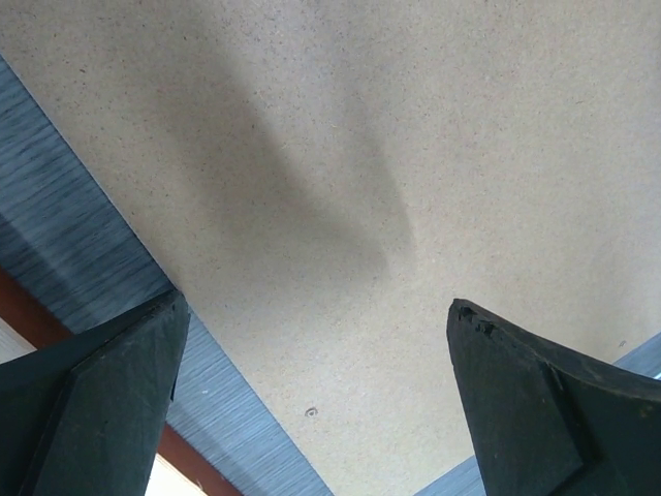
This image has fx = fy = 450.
- closer: the spot at pixel (491, 230) or the spot at pixel (515, 426): spot at pixel (515, 426)
- nearer to lens (the spot at pixel (252, 127) / the spot at pixel (245, 334)): spot at pixel (252, 127)
- range to the spot at pixel (302, 184) (cm): 14.2
- camera range to the spot at pixel (271, 357) (cm): 17.0
- the spot at pixel (461, 334) camera distance (cm): 13.3
- estimated 3D distance, the spot at pixel (271, 357) to the spot at pixel (515, 426) (cm): 9.7
